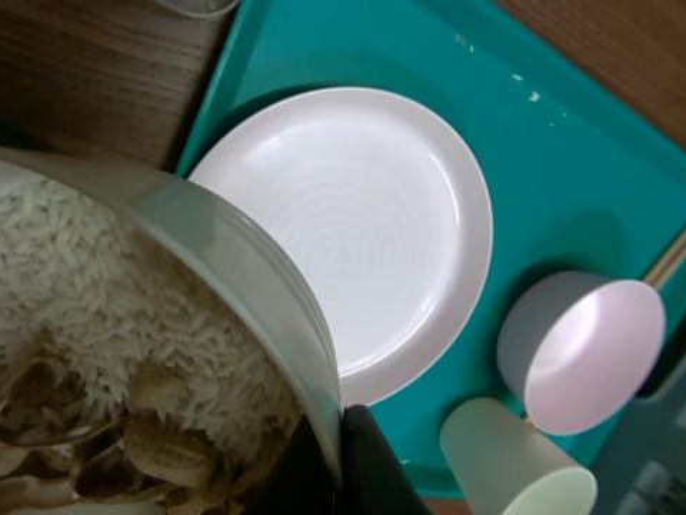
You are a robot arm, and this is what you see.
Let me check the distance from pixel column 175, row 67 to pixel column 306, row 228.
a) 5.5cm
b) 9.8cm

b)

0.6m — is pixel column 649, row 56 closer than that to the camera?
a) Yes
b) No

a)

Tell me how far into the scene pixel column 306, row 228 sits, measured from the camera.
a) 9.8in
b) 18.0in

a)

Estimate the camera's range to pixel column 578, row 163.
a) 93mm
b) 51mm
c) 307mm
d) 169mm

c)

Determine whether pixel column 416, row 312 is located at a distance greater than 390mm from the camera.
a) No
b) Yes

a)

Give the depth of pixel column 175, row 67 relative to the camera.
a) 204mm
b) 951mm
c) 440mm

a)

